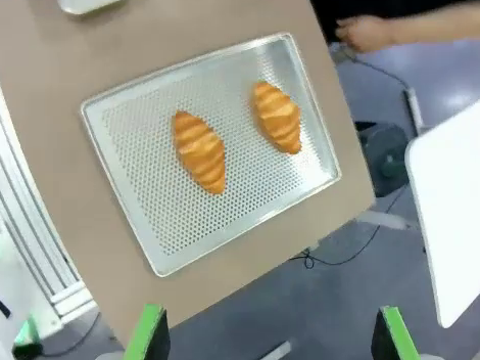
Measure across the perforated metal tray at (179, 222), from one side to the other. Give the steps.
True size ≈ 30.9 cm
Edge pixels: (180, 63), (254, 225)
Size in pixels = sqrt((254 - 180)^2 + (225 - 63)^2) = 178 px
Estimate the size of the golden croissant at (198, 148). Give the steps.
True size ≈ 13.3 cm
Edge pixels: (173, 118), (225, 180)
Size in pixels = sqrt((225 - 173)^2 + (180 - 118)^2) = 81 px
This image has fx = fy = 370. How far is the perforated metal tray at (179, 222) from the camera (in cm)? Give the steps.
Distance from the camera = focal length * true size / size in pixels = 370 * 30.9 / 178 = 64.2 cm
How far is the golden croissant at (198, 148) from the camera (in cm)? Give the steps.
Distance from the camera = focal length * true size / size in pixels = 370 * 13.3 / 81 = 60.8 cm
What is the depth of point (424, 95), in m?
2.165
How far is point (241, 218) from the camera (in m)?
0.651
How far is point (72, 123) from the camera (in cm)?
50.0
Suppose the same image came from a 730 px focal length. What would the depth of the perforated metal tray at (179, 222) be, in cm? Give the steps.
Distance from the camera = focal length * true size / size in pixels = 730 * 30.9 / 178 = 126.7 cm
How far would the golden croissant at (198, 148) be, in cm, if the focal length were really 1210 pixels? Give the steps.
Distance from the camera = focal length * true size / size in pixels = 1210 * 13.3 / 81 = 198.7 cm
